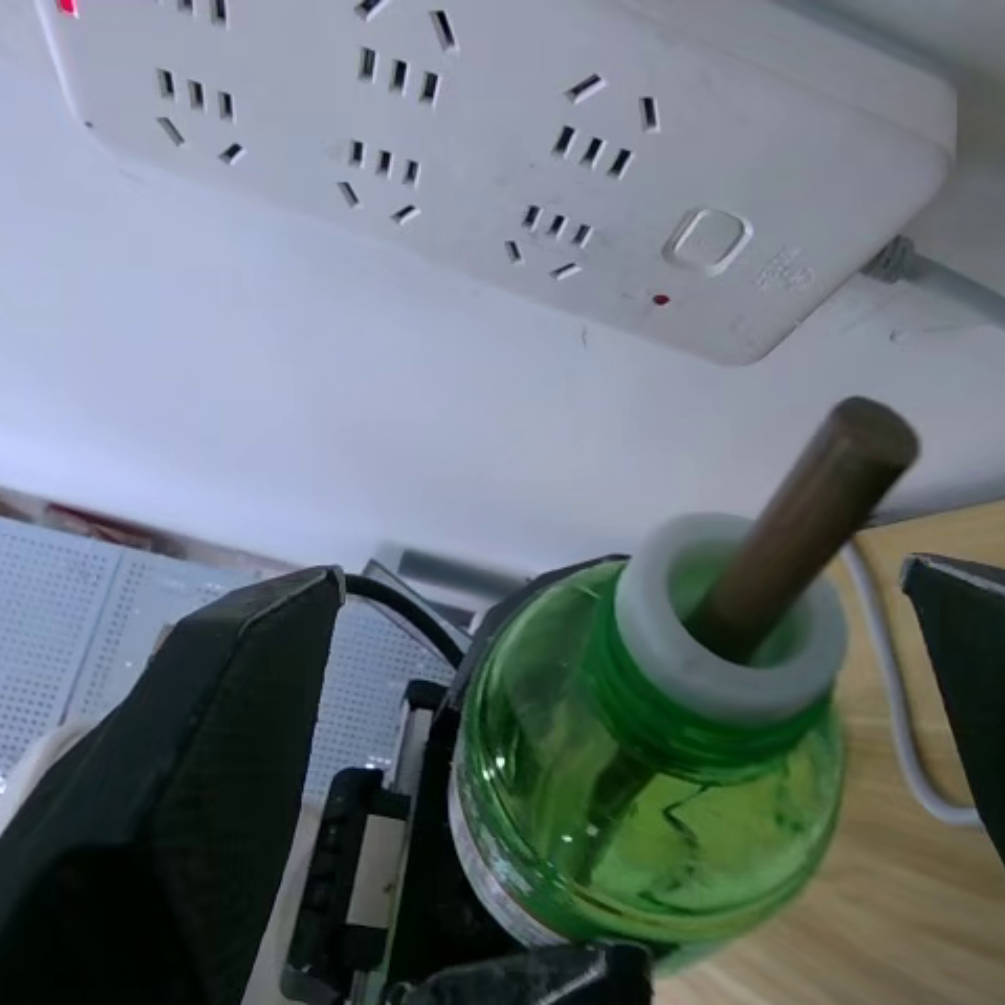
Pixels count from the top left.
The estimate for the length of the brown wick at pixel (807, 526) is 3 centimetres.
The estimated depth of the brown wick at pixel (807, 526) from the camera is 7 centimetres.
